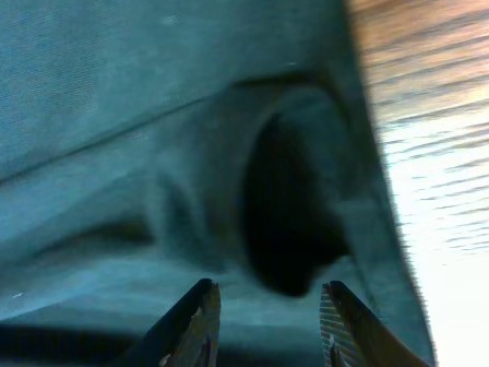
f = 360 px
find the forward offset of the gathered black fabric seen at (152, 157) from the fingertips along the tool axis I'd say 1.6 in.
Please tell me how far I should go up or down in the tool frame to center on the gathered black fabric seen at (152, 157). Shift 1.0 in up.
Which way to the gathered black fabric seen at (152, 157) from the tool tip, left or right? Going by the photo, left.
